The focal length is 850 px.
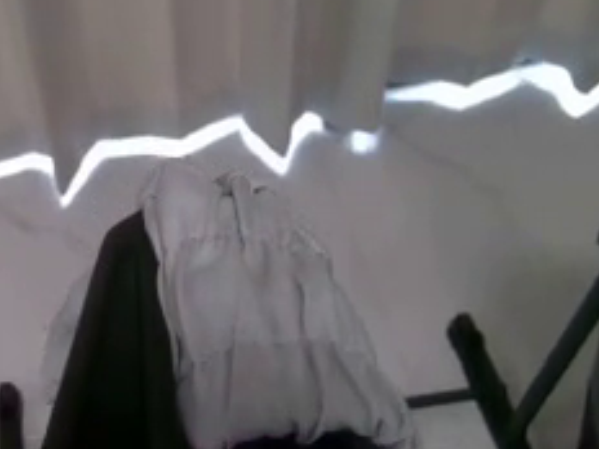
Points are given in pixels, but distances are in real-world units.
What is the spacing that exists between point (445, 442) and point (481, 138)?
63.2 cm

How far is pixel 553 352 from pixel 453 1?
0.722m

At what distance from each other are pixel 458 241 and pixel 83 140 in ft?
2.243

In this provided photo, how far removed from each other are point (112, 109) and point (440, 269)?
639 mm

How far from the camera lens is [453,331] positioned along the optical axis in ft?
4.519

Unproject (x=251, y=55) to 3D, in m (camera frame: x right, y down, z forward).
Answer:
(-0.087, -0.292, 1.488)

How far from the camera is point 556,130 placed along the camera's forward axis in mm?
1696

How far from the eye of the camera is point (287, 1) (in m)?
1.366

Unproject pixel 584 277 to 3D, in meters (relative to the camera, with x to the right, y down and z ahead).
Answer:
(0.444, 0.089, 1.485)

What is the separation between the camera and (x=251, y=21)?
143.7 cm

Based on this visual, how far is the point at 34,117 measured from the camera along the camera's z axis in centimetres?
144.7

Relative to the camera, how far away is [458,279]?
1.468 m

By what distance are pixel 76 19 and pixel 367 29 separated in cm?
48.4

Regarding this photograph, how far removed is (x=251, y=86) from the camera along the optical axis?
1.533 m

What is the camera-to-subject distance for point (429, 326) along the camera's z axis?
140.5 cm

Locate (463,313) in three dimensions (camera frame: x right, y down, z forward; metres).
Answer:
(0.241, 0.139, 1.372)

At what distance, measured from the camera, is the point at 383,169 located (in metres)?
1.611
